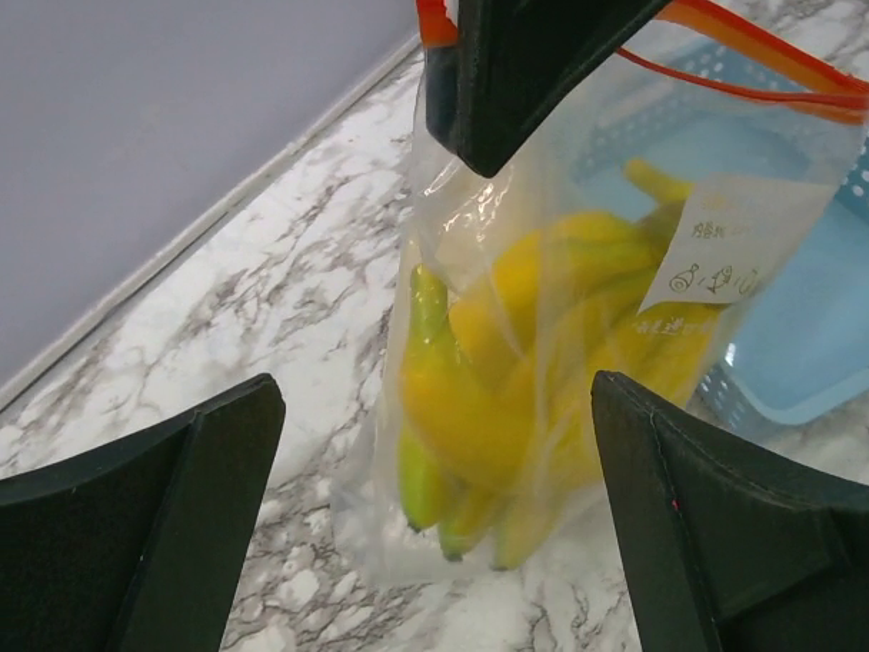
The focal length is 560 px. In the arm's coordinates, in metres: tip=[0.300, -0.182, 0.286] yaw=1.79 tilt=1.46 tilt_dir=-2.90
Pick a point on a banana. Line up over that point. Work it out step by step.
Banana: at (426, 488)
Spot straight below the gripper: (490, 475)
Offset right in the picture ≈ -0.027 m
Offset up in the picture ≈ -0.002 m
Picture right, in the arm's axes = (cos(yaw), sin(yaw)) = (cos(1.79), sin(1.79)) = (-0.217, 0.976)
Picture up, in the arm's axes = (-sin(yaw), cos(yaw)) = (-0.976, -0.217)
Move = offset right × picture right + offset up × picture up = -0.027 × (-0.217, 0.976) + (-0.002) × (-0.976, -0.217) = (0.008, -0.026) m
Goal = tip + move = (0.300, -0.182) + (0.008, -0.026) = (0.308, -0.208) m
Length of the move = √(0.008² + (-0.026)²) = 0.027 m
Lined up to begin with (within 0.02 m)? 0.027 ≥ 0.02, so no
